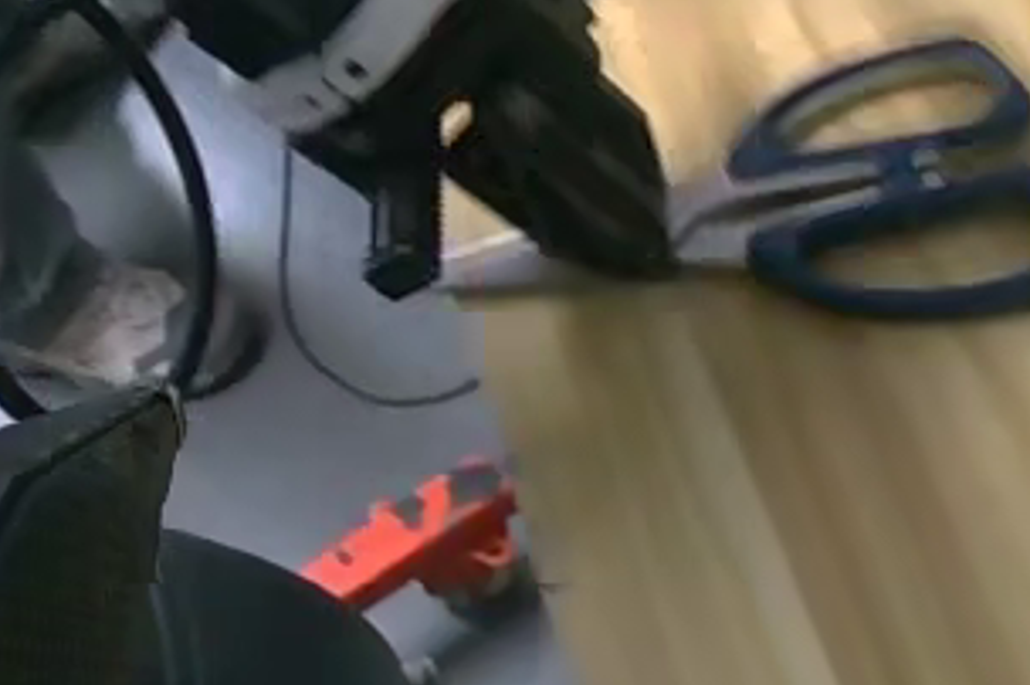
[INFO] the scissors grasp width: 9.4 cm.
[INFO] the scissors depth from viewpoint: 35.0 cm.
